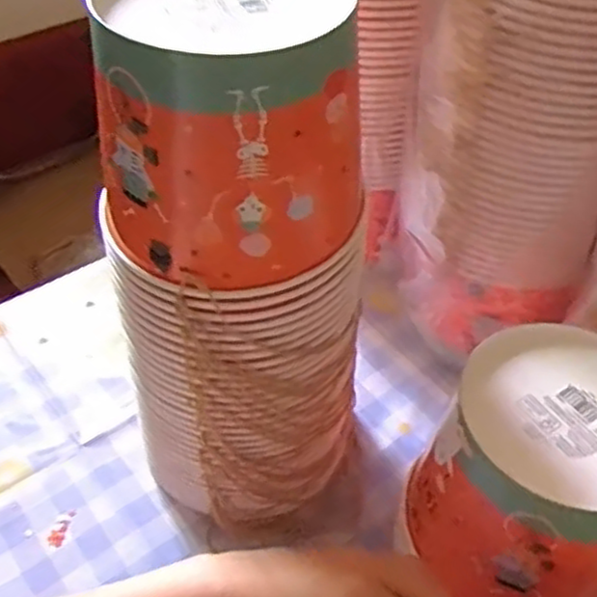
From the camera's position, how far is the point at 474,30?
453 millimetres

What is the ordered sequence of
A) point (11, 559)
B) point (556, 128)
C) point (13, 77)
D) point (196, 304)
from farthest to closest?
1. point (13, 77)
2. point (11, 559)
3. point (556, 128)
4. point (196, 304)

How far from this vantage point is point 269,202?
373 mm

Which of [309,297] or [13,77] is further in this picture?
[13,77]

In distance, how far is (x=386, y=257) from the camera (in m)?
0.736

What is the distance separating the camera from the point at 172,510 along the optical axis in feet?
1.985

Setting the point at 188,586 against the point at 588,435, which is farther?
the point at 588,435

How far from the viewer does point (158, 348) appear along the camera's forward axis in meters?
0.453

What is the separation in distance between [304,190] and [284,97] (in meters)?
0.056

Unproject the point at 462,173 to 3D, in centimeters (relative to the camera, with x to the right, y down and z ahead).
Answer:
(11.5, -8.8, 52.0)

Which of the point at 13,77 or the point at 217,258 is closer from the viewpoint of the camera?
the point at 217,258

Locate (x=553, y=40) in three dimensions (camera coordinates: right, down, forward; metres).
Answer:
(0.152, -0.154, 0.436)

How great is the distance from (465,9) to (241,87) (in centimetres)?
20.1

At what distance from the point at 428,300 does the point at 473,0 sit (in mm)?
259

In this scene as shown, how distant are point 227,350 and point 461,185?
0.211 meters

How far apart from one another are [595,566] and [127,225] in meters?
0.328

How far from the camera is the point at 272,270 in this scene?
1.324 feet

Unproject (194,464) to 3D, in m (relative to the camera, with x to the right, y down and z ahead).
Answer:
(-0.073, 0.117, 0.536)

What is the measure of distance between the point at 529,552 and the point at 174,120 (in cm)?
30.4

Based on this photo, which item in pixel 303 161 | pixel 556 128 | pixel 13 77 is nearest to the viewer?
pixel 303 161

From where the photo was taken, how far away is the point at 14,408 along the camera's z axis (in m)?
0.645

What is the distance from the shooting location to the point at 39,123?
3.861 feet

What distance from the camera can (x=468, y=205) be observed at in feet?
1.745
